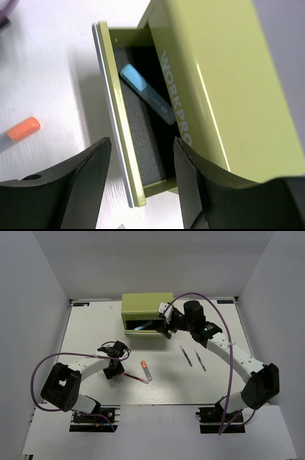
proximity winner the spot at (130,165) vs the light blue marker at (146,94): The spot at (130,165)
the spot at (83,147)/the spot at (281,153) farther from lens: The spot at (83,147)
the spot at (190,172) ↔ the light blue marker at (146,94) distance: 229 mm
